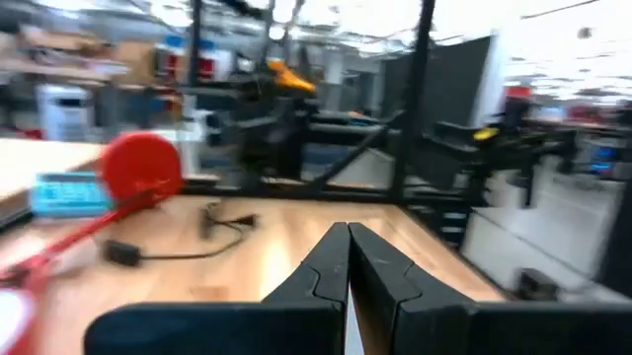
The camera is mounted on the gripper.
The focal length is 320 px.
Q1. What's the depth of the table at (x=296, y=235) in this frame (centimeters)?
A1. The camera sees the table at (x=296, y=235) at a depth of 58.1 centimeters.

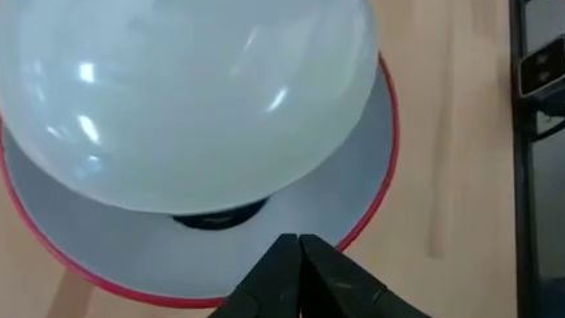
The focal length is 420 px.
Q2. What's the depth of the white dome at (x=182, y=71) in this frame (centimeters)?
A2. The camera sees the white dome at (x=182, y=71) at a depth of 9.6 centimeters.

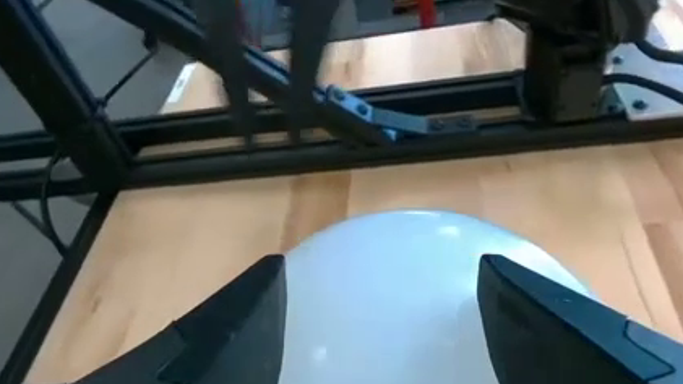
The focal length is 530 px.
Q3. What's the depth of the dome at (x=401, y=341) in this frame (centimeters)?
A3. The camera sees the dome at (x=401, y=341) at a depth of 11.8 centimeters.

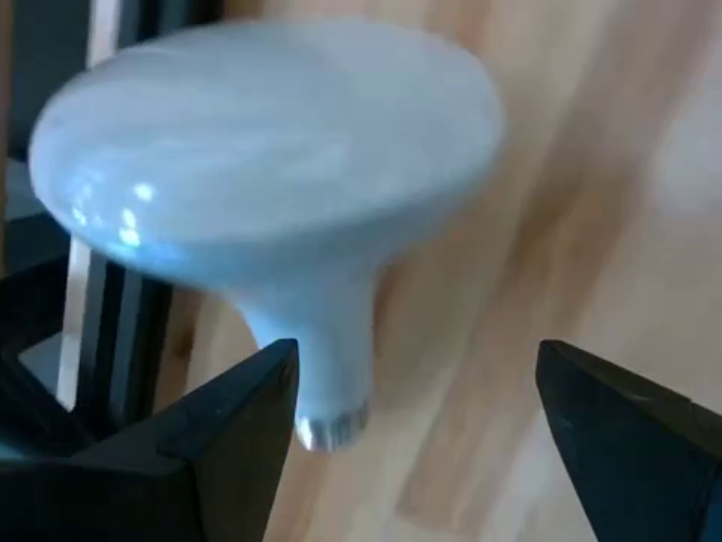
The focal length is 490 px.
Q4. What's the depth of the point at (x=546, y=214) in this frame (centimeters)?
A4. The camera sees the point at (x=546, y=214) at a depth of 14.2 centimeters.

